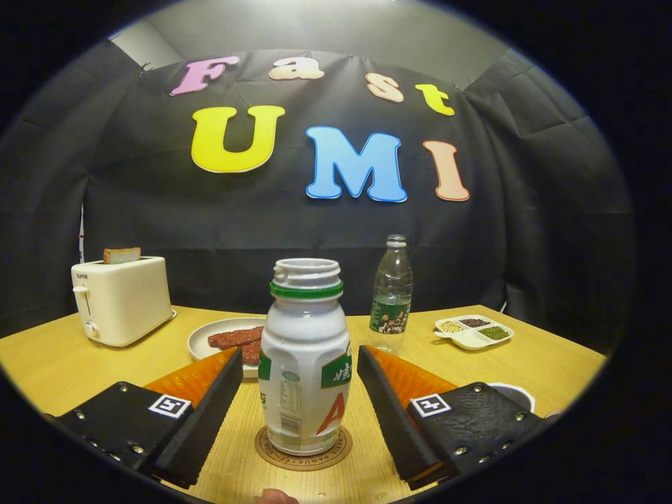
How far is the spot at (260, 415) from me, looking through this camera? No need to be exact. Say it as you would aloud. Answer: sixteen centimetres
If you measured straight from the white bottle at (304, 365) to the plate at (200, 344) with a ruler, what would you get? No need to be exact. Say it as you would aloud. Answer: twenty-eight centimetres
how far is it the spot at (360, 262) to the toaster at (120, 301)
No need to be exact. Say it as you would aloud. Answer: fifty-eight centimetres
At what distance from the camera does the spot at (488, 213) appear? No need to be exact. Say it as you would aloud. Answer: seventy-three centimetres
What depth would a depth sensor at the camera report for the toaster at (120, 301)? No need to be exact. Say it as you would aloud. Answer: twenty-three centimetres
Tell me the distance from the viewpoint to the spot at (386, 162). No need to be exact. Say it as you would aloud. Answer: sixty-four centimetres
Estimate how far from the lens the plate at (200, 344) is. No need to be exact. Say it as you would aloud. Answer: twenty-eight centimetres
